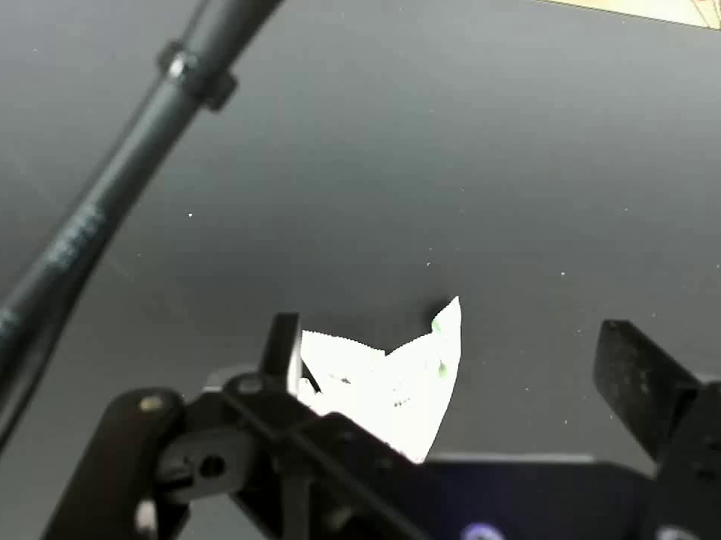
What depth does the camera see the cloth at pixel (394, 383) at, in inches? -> The range from the camera to the cloth at pixel (394, 383) is 19.3 in.
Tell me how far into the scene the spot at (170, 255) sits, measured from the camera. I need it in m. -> Relative to the camera, the spot at (170, 255) sits at a depth of 0.443 m.
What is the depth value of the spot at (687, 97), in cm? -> From where the picture was taken, the spot at (687, 97) is about 45.3 cm away.
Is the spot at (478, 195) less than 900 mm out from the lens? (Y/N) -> Y
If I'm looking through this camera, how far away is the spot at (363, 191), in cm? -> The distance from the camera to the spot at (363, 191) is 44.5 cm.
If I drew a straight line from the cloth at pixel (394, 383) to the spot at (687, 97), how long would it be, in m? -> The Euclidean distance from the cloth at pixel (394, 383) to the spot at (687, 97) measures 0.338 m.
